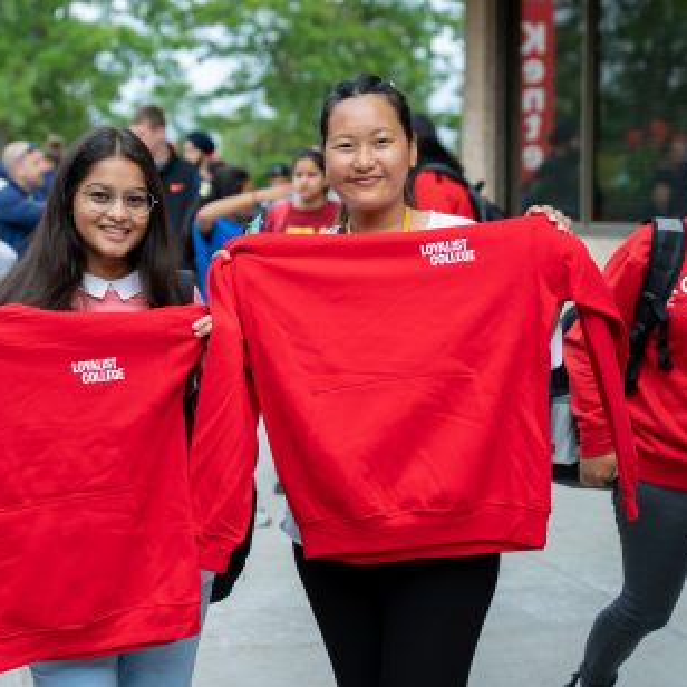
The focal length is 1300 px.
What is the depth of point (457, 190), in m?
5.193
